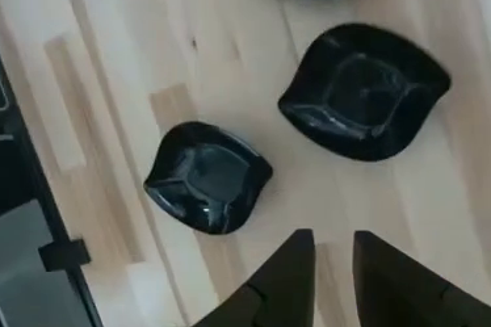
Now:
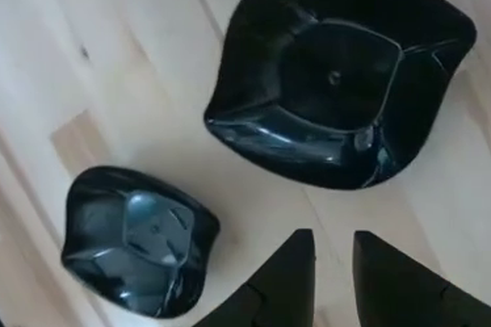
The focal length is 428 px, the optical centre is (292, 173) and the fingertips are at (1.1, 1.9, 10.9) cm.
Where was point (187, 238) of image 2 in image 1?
[240, 182]
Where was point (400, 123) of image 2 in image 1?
[400, 125]
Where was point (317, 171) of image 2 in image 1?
[343, 146]
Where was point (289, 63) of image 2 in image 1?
[339, 79]
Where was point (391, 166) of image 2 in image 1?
[390, 150]
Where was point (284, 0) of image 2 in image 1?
[344, 43]
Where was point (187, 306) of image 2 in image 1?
[233, 228]
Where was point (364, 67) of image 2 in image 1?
[384, 90]
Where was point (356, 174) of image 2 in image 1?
[369, 151]
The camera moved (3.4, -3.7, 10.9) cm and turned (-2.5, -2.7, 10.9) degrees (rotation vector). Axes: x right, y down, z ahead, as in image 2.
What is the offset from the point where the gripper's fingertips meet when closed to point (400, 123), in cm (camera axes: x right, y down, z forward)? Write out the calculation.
Same point in image 1: (400, 125)
Lens distortion: small
With the camera's turn undone = (400, 125) rotated by (2.5, 2.7, -10.9) degrees = (409, 83)
Disparity in y = 83 - 123 = -40 px
Pixels from centre = 83 - 173 = -90 px
Depth = (focal length · move down - pixels from centre · move ahead) / disparity = (428 · (-3.7) - (-90) · 10.9) / (-40) = (-1583.6 - (-981)) / (-40) = -602.6 / (-40) = 15.1 cm
Right of the camera = (x - centre x) · depth / focal length = (400 - 292) · 15.1 / 428 = 3.8 cm
Down from the camera = (y - centre y) · depth / focal length = (123 - 173) · 15.1 / 428 = -1.8 cm
From the fingertips = (right, down, depth) - fingertips = (3.8, -1.8, 15.1) - (1.1, 1.9, 10.9) = (2.7, -3.7, 4.2) cm
Between the fingers? no
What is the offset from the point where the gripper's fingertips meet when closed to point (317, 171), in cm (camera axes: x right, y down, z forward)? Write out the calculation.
Same point in image 1: (343, 146)
Lens distortion: small
With the camera's turn undone = (343, 146) rotated by (2.5, 2.7, -10.9) degrees = (356, 116)
Disparity in y = 116 - 171 = -55 px
Pixels from centre = 116 - 173 = -57 px
Depth = (focal length · move down - pixels from centre · move ahead) / disparity = (428 · (-3.7) - (-57) · 10.9) / (-55) = (-1583.6 - (-621.3)) / (-55) = -962.3 / (-55) = 17.5 cm
Right of the camera = (x - centre x) · depth / focal length = (317 - 292) · 17.5 / 428 = 1.0 cm
Down from the camera = (y - centre y) · depth / focal length = (171 - 173) · 17.5 / 428 = -0.1 cm
From the fingertips = (right, down, depth) - fingertips = (1.0, -0.1, 17.5) - (1.1, 1.9, 10.9) = (-0.1, -2.0, 6.6) cm
Between the fingers? no
